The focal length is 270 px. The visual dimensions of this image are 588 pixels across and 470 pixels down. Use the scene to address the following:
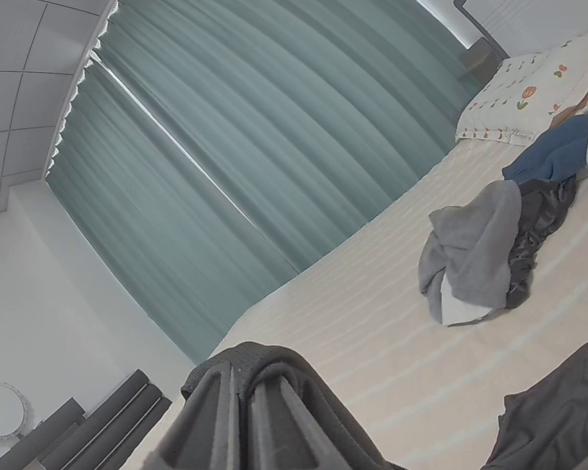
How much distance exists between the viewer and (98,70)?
1.73 meters

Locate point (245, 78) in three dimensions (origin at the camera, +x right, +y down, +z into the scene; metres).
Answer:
(-0.270, -0.980, 1.553)

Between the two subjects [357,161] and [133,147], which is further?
[133,147]

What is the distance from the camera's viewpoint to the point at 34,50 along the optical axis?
1205mm

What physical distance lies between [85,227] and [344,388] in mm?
2954

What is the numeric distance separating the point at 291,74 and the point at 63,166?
2507 millimetres

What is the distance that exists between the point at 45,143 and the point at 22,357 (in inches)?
84.68

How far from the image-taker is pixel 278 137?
5.407ft

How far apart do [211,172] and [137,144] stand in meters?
0.72

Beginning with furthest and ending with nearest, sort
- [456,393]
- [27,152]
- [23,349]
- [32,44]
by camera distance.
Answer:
[27,152]
[23,349]
[32,44]
[456,393]

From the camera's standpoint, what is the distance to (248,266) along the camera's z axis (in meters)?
2.02

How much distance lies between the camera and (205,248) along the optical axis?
205.8cm

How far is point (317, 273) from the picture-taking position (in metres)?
1.33

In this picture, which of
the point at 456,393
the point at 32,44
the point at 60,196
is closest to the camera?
the point at 456,393

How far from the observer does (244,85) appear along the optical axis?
5.155 ft

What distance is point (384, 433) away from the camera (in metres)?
0.35

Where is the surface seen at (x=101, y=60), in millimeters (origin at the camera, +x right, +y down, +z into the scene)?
(-1571, -1501, 1687)

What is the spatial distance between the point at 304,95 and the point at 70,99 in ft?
7.32

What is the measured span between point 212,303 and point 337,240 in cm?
119.6

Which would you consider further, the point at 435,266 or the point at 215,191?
the point at 215,191

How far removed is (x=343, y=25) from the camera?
1.34 m

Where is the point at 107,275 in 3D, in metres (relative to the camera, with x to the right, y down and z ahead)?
(-1.886, 0.440, 2.391)

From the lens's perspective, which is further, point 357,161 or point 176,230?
point 176,230
